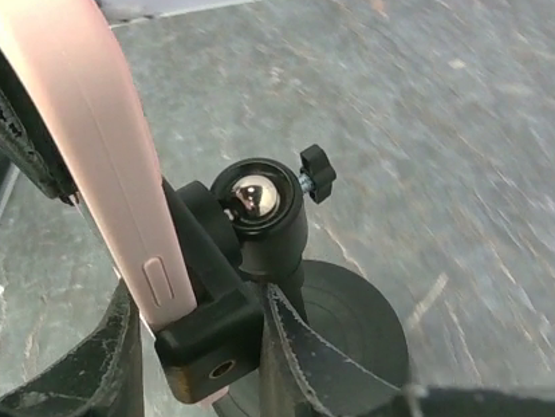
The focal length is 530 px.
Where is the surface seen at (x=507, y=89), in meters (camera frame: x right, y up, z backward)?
(0.172, 0.090, -0.418)

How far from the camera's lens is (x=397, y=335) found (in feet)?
0.952

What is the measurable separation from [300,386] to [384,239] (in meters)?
0.276

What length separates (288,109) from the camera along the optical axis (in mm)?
441

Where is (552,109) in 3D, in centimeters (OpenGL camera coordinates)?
(19.5, 7.0, -39.8)

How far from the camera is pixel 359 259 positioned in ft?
1.117

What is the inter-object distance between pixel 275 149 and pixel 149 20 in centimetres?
26.2

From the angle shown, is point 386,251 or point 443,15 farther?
point 443,15

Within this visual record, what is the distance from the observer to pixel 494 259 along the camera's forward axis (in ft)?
1.077

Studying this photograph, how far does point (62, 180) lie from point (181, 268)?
0.028 meters

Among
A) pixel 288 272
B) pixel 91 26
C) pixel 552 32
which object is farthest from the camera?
pixel 552 32

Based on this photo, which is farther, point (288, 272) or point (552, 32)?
point (552, 32)

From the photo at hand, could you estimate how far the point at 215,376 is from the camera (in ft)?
0.360

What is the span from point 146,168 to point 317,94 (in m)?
0.388

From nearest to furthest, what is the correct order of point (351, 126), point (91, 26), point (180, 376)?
point (91, 26) < point (180, 376) < point (351, 126)

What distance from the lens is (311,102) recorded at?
44.2 centimetres

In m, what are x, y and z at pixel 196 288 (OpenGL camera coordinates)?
(-0.017, -0.017, -0.111)

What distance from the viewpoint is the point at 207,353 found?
102mm

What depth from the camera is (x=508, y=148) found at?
38.1 centimetres

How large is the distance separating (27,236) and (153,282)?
349 mm

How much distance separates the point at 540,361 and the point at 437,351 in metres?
0.050

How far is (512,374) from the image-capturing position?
284 millimetres

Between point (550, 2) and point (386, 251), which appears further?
point (550, 2)
